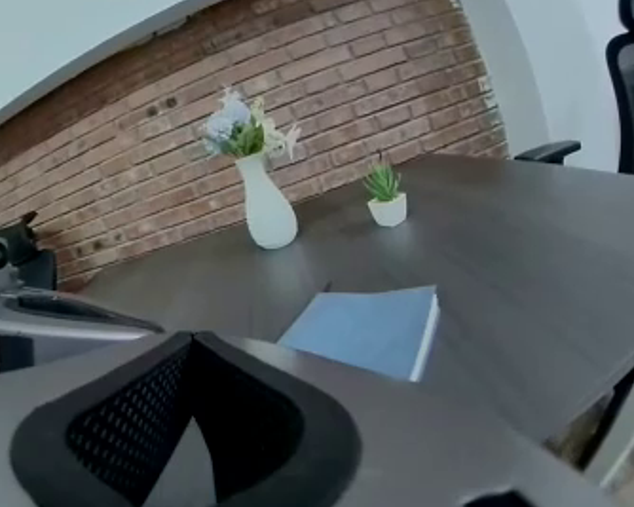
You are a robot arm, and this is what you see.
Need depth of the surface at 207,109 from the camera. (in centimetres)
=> 74.9 centimetres.
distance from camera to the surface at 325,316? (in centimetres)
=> 34.9 centimetres.
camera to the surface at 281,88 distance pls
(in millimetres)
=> 782 millimetres.
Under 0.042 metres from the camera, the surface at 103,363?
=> No.
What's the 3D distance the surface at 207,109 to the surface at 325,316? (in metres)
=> 0.720 metres.
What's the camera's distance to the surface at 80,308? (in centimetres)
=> 13.1 centimetres.
